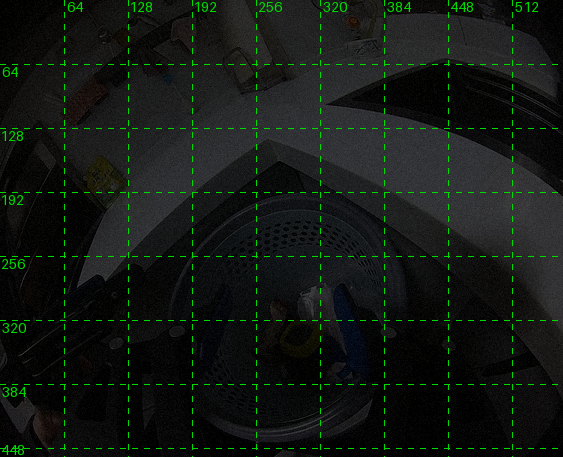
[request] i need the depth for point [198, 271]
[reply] 11.0 in.
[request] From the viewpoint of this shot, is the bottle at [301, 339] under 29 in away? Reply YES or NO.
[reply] YES.
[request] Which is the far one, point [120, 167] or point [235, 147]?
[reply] Point [120, 167].
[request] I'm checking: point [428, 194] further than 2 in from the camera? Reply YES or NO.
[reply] YES.
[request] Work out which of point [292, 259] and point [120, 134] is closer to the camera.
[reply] Point [292, 259].
